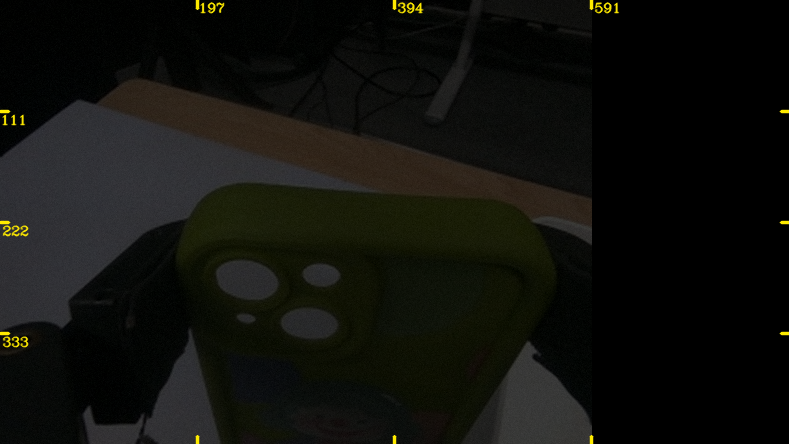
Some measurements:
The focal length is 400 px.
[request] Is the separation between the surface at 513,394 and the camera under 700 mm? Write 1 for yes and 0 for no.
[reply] 1
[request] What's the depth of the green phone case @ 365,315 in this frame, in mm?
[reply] Its depth is about 78 mm.
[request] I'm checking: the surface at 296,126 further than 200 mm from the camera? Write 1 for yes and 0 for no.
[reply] 1
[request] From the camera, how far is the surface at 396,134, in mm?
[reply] It's roughly 1447 mm from the lens.
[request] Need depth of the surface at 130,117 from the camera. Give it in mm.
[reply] Depth: 530 mm.
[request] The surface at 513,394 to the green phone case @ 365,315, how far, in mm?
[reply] About 276 mm, straight-line.
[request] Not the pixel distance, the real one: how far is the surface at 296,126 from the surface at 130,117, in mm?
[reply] I get 217 mm.
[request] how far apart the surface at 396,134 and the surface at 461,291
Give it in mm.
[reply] My estimate is 1452 mm.
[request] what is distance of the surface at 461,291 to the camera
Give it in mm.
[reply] Depth: 75 mm.
